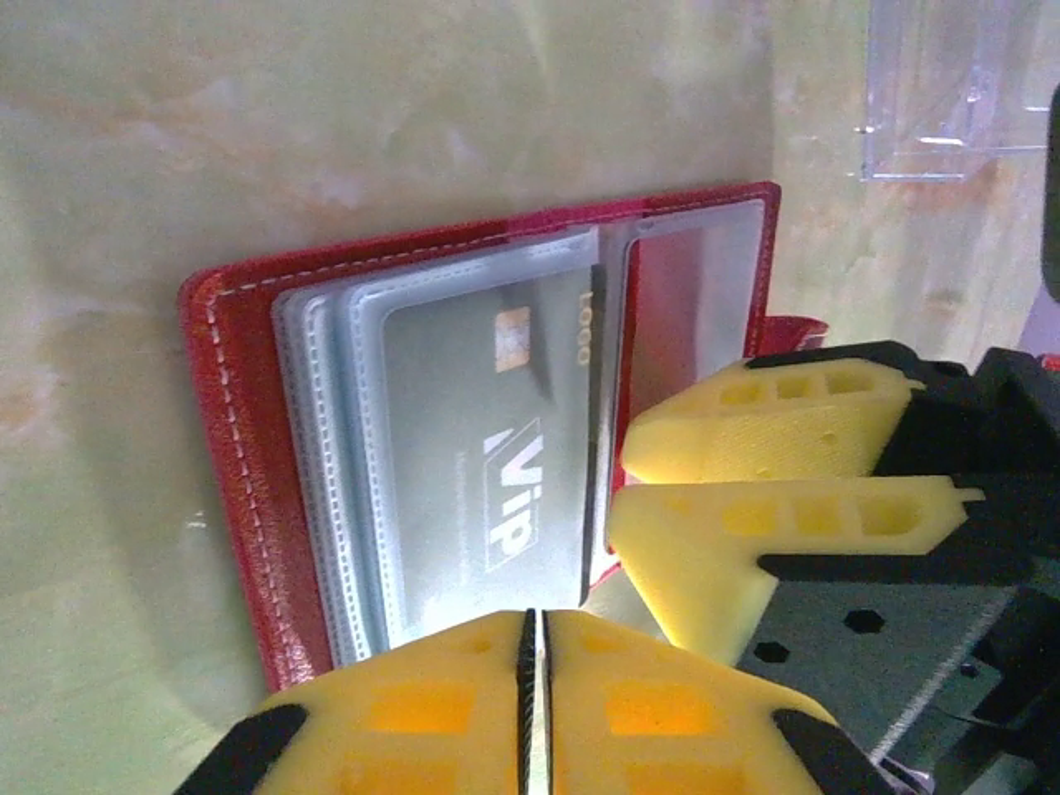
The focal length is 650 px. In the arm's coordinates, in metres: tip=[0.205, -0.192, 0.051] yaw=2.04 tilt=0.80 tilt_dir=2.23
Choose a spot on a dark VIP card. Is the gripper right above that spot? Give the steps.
Dark VIP card: pixel (487, 368)
Going straight down, the gripper lands at: (418, 520)
Offset right in the image: about 0.017 m
Offset up in the image: about 0.024 m
Image right, in the arm's axes = (cos(yaw), sin(yaw)) = (cos(2.04), sin(2.04)) = (-0.452, 0.892)
Image up, in the arm's axes = (-sin(yaw), cos(yaw)) = (-0.892, -0.452)
Move = offset right * image right + offset up * image up = 0.017 * (-0.452, 0.892) + 0.024 * (-0.892, -0.452) = (-0.029, 0.004) m
New position = tip + move = (0.205, -0.192) + (-0.029, 0.004) = (0.176, -0.188) m
Distance to move = sqrt((-0.029)^2 + 0.004^2) = 0.029 m
Lined up (within 0.02 m)? 0.029 >= 0.02, so no
